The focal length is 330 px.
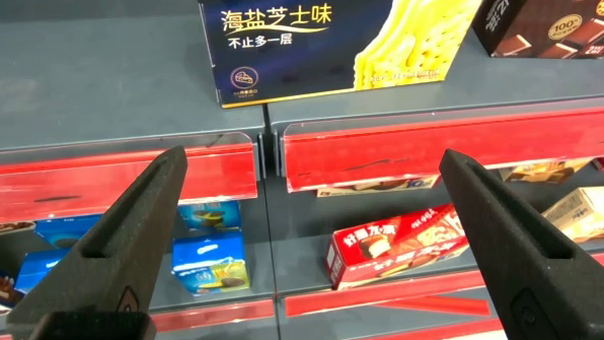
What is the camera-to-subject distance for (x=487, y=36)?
263 millimetres

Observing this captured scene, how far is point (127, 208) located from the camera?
0.090 meters

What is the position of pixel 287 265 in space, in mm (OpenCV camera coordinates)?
(-26, 165, 573)

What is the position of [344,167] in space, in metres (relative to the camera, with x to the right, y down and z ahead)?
(0.029, -0.001, 0.233)

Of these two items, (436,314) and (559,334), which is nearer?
(559,334)

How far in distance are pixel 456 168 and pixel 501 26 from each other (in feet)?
0.630

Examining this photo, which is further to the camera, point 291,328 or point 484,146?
point 291,328

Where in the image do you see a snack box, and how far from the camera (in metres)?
(345, 37), 0.200 metres

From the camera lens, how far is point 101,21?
0.270 metres

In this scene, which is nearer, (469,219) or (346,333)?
(469,219)

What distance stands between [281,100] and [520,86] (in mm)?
177

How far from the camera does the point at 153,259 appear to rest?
9.3 cm

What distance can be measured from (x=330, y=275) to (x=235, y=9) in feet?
1.556

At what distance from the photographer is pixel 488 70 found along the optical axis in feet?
0.837

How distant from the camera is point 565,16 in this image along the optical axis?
9.30 inches

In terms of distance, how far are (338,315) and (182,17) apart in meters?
0.525

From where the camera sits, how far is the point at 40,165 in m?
0.201

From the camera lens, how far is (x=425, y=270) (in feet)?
1.880
